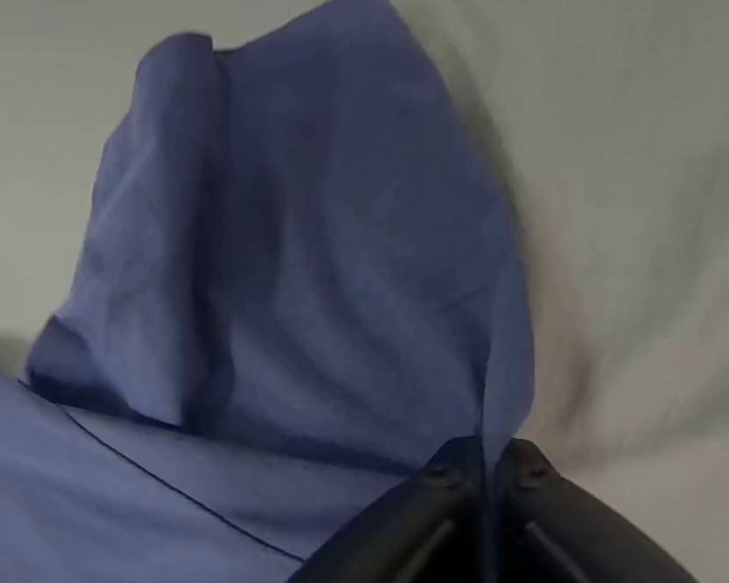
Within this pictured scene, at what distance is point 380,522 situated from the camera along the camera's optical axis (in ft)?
0.255

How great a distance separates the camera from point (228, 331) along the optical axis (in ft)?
0.470

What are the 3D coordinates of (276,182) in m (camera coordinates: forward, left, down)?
(0.151, 0.028, -0.033)

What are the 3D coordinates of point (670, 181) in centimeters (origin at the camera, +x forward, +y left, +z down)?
(11.4, -8.2, -2.9)

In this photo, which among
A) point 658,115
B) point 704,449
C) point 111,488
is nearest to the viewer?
point 704,449

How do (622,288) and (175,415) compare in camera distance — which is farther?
(175,415)

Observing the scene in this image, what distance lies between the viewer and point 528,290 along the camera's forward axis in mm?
119

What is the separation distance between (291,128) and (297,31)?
0.126ft

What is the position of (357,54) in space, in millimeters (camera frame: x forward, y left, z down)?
(150, 5, -76)

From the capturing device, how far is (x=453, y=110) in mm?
135

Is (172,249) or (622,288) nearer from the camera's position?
(622,288)

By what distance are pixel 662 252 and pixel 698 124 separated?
44mm

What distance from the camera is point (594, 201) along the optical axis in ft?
0.391

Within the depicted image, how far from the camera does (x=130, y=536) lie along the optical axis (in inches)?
5.52

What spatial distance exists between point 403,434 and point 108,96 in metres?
0.173

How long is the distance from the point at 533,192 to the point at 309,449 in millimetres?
91

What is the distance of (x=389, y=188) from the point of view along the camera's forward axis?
13.7 centimetres

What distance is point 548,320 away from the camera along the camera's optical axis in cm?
11.6

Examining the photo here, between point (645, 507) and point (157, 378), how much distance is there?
13.4 centimetres

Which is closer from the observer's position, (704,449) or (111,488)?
(704,449)

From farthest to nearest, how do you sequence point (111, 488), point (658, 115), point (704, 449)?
point (111, 488), point (658, 115), point (704, 449)

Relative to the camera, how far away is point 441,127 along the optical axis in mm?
135

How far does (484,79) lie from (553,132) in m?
0.028
